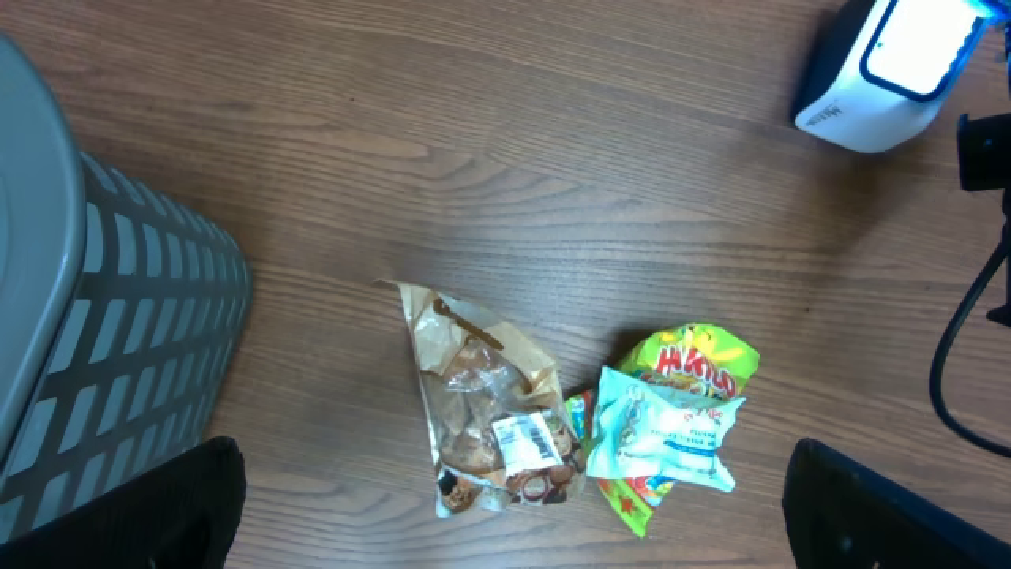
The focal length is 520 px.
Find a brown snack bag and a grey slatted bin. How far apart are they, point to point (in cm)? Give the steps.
Brown snack bag: pixel (507, 449), depth ≈ 39.1 cm
Grey slatted bin: pixel (124, 274), depth ≈ 20.9 cm
Gap in the image plane ≈ 20.4 cm
Depth gap = 39.1 - 20.9 = 18.2 cm
Distance = sqrt(gap in the image plane^2 + depth gap^2) = sqrt(20.4^2 + 18.2^2) = 27.3 cm
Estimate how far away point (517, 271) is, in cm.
43.2
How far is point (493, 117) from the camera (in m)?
0.43
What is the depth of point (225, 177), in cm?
41.1
